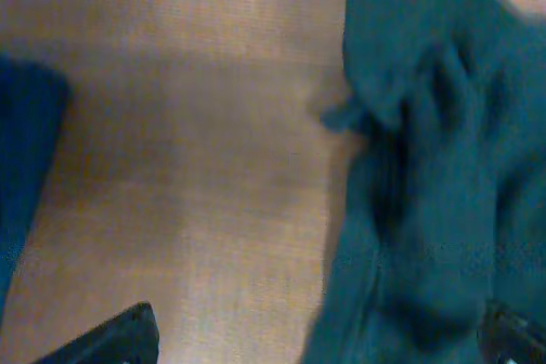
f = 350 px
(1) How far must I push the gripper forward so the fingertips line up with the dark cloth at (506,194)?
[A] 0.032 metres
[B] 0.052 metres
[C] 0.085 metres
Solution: [C]
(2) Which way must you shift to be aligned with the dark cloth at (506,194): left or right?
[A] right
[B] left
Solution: [A]
